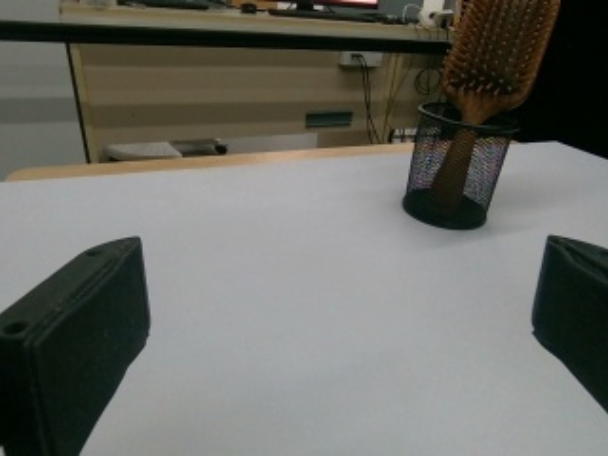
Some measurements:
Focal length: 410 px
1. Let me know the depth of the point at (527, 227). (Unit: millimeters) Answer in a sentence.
Seen from the camera, the point at (527, 227) lies at a depth of 403 millimeters.
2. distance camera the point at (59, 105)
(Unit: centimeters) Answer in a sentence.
From the viewpoint of this photo, the point at (59, 105) is 123.7 centimeters away.
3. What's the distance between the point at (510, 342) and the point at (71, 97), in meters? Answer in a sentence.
The distance separating the point at (510, 342) and the point at (71, 97) is roughly 1.380 meters.
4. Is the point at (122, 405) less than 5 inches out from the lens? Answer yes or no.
no
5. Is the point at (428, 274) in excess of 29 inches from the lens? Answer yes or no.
no
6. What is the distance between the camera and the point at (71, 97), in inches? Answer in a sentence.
Along the camera's viewing axis, the point at (71, 97) is 49.0 inches out.
